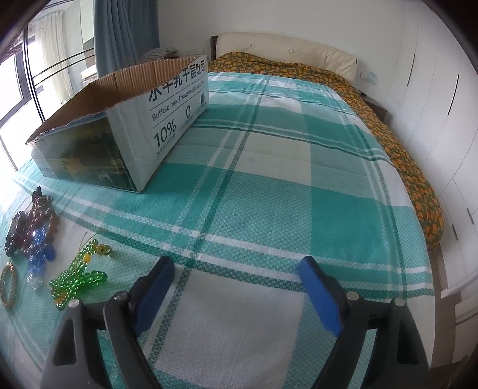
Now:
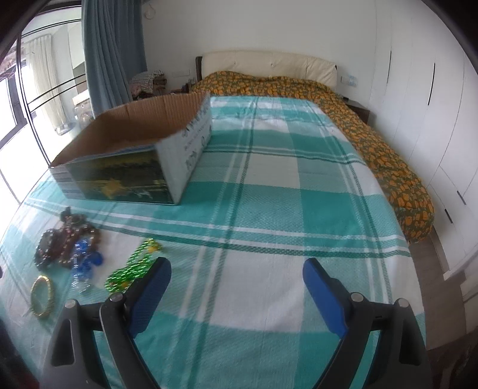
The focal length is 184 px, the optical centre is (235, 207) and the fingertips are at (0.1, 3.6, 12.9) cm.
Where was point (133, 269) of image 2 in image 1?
[72, 277]
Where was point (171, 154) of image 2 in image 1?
[130, 124]
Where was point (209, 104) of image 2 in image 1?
[204, 70]
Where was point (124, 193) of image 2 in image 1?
[86, 174]
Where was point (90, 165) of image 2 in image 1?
[52, 140]
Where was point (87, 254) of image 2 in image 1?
[42, 246]
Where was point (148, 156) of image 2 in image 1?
[102, 127]
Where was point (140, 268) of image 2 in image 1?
[76, 277]
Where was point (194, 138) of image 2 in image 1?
[171, 105]
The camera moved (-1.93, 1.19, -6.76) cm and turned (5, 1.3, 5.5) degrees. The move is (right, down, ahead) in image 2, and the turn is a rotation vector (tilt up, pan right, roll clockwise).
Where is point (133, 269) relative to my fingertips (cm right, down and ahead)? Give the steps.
Match in image 1: (72, 277)
Lens distortion: too large to triangulate
Depth by eye ≈ 14.8 cm
Right of the camera ≈ -9.7 cm
Down from the camera ≈ 5.9 cm
From the fingertips = (right, down, depth) - fingertips = (-9.7, 5.9, 14.8) - (0.1, 3.6, 12.9) = (-9.8, 2.3, 1.9) cm
Between the fingers? no
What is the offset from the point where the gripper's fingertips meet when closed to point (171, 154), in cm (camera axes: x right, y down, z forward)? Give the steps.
Match in image 1: (130, 124)
Lens distortion: too large to triangulate
Depth by eye ≈ 18.4 cm
Right of the camera ≈ -6.9 cm
Down from the camera ≈ -5.6 cm
From the fingertips = (right, down, depth) - fingertips = (-6.9, -5.6, 18.4) - (0.1, 3.6, 12.9) = (-7.0, -9.2, 5.5) cm
Between the fingers? no
